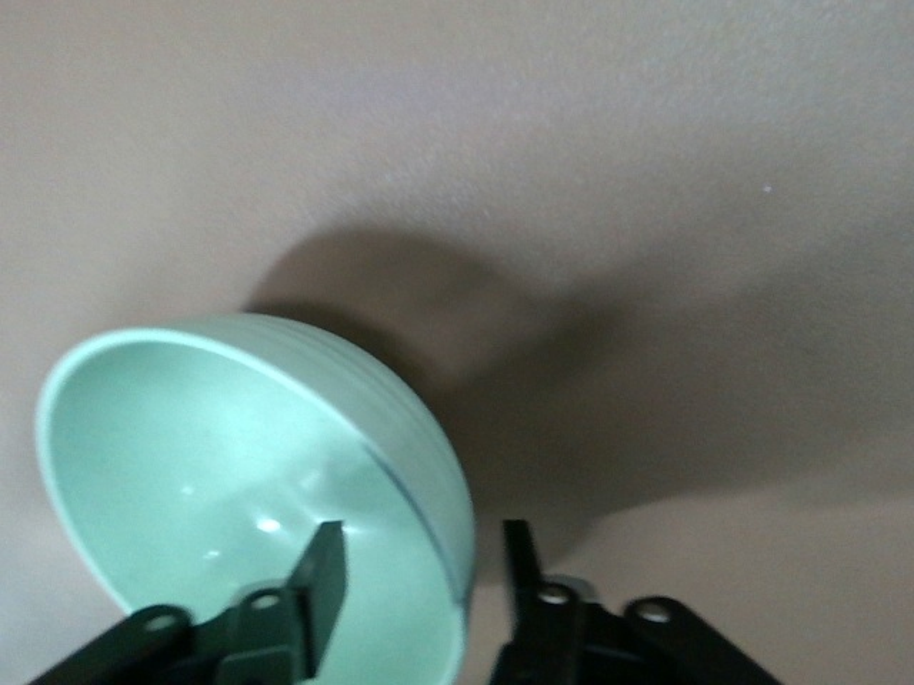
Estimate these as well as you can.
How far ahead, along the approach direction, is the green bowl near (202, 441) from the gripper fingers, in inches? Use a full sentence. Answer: Along where the gripper points, the separation between its tips and the green bowl near (202, 441) is 0.9in.
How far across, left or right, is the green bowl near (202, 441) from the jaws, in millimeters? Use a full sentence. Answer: The lateral offset of the green bowl near (202, 441) from the gripper fingertips is 75mm to the left.
